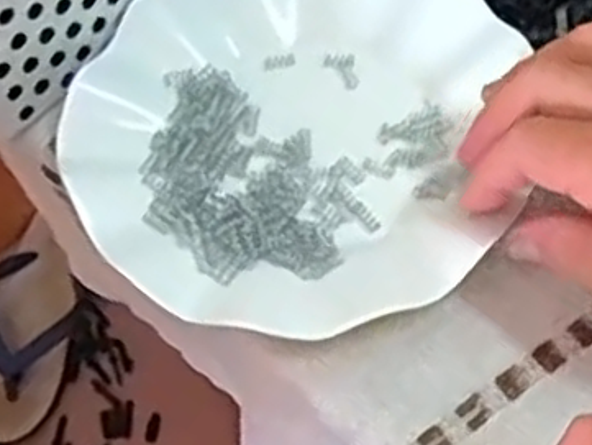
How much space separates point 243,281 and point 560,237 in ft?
0.39

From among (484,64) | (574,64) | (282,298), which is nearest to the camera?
(574,64)

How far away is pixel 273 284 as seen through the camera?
1.266 feet

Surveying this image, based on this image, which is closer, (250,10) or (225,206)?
(225,206)

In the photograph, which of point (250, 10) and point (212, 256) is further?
point (250, 10)

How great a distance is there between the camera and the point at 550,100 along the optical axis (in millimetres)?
345

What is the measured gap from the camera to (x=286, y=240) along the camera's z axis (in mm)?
399

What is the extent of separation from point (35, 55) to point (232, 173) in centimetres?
9.0

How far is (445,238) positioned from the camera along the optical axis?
0.38 meters

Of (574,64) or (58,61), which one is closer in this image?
(574,64)

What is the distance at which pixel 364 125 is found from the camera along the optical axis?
0.43 metres

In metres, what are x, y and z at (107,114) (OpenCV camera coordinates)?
(-0.076, -0.043, 0.427)

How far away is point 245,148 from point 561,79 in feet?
0.46

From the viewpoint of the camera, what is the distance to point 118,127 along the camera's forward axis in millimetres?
426

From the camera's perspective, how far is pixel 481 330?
1.248 ft

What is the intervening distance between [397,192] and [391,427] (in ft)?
0.32

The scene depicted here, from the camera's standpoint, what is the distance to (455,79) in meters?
0.42

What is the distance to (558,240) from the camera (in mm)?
358

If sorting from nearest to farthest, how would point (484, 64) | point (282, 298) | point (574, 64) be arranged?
point (574, 64) → point (282, 298) → point (484, 64)

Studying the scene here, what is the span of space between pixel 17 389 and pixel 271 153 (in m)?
0.56

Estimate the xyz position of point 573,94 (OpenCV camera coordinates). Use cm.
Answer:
(9.2, -4.3, 33.7)

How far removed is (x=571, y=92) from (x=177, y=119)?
169 millimetres

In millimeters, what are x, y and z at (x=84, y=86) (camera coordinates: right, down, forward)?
(-85, -55, 431)
